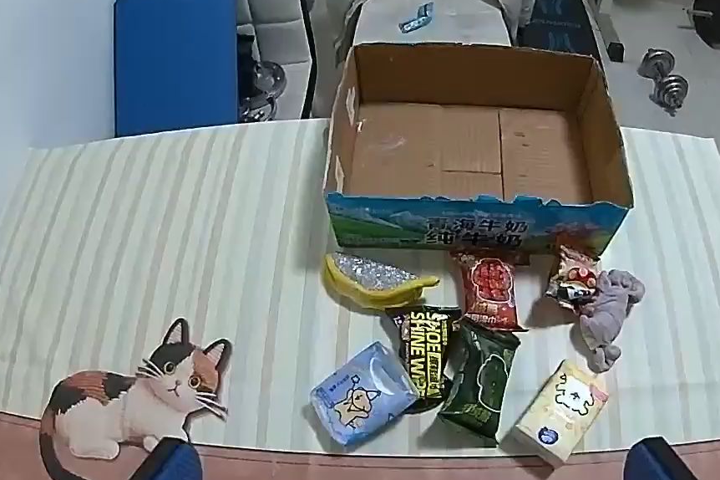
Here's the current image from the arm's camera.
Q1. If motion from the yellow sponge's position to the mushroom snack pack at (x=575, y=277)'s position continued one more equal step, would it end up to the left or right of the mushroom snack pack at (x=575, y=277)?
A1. Right

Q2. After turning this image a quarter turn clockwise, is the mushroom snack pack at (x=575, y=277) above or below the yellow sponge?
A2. Below

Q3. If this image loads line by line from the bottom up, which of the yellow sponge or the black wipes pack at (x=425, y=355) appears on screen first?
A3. The black wipes pack

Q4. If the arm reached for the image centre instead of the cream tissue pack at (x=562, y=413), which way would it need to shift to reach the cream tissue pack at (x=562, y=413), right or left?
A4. Right

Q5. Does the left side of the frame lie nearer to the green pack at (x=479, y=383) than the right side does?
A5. No

